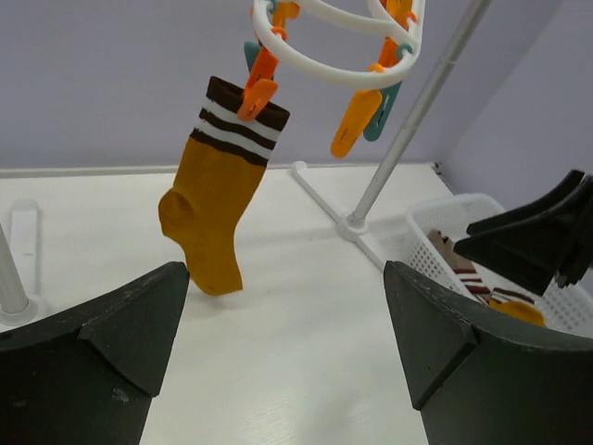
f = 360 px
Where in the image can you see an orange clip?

x=258, y=88

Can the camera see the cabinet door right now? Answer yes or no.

No.

